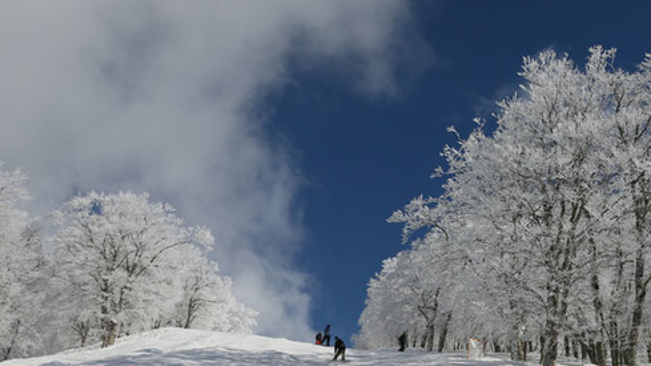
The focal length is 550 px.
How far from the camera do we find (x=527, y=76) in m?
24.4

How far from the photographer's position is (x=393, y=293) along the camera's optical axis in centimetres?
7226

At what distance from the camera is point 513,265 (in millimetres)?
22073

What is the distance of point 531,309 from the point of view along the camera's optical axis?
2177 centimetres

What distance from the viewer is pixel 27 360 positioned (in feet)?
105

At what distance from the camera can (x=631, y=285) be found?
2603 centimetres

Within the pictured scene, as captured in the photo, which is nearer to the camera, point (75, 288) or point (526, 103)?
point (526, 103)

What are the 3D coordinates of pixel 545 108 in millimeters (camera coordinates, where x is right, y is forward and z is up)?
(9898, 23664, 3338)

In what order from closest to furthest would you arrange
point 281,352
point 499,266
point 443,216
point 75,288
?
point 499,266, point 443,216, point 281,352, point 75,288

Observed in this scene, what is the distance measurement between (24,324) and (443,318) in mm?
39405

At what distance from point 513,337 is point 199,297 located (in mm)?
54976

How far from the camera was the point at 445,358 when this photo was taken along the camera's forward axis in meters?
28.5

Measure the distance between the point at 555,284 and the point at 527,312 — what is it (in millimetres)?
1843

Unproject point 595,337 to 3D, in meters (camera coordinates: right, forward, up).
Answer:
(12.62, 24.95, -7.19)

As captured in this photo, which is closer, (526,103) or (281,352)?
(526,103)

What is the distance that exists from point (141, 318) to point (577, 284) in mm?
36380

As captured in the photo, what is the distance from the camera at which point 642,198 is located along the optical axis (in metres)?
22.3

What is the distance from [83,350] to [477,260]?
2268 centimetres

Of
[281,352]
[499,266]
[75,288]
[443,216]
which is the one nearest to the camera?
[499,266]

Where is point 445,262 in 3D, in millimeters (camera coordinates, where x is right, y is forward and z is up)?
(5836, 26367, -3811)

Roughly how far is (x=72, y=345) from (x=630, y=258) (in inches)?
1982

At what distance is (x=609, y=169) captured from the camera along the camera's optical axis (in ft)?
73.5
